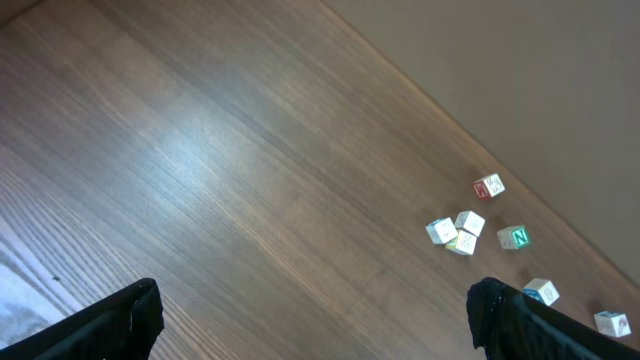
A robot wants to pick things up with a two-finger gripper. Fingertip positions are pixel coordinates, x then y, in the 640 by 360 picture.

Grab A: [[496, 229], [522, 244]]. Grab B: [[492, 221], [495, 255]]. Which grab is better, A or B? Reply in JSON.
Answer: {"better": "A", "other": "misses"}

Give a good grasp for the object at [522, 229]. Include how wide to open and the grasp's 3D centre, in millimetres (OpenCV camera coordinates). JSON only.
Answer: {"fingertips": [[503, 261], [520, 219]], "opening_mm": 81, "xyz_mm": [317, 98, 537]}

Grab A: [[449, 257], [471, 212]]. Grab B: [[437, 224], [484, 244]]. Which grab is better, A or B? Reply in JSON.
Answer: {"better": "A", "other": "finger_hits_object"}

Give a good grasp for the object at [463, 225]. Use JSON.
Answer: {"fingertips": [[446, 254], [458, 207]]}

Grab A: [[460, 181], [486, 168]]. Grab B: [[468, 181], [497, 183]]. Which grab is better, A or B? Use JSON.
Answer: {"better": "B", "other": "slips"}

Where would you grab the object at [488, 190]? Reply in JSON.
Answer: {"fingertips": [[467, 179], [497, 202]]}

